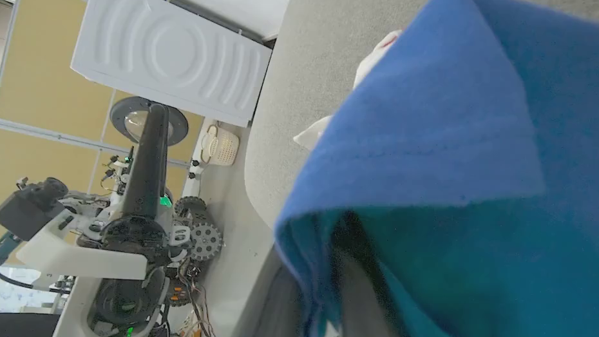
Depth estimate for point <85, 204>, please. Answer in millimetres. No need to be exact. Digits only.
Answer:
283
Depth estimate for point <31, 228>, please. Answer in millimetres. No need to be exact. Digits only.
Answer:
256
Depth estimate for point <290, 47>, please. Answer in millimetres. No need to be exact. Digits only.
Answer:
483
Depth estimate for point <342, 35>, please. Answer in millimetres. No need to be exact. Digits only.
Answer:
343
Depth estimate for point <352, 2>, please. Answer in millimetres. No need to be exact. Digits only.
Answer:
342
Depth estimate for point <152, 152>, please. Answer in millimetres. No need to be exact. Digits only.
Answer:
264
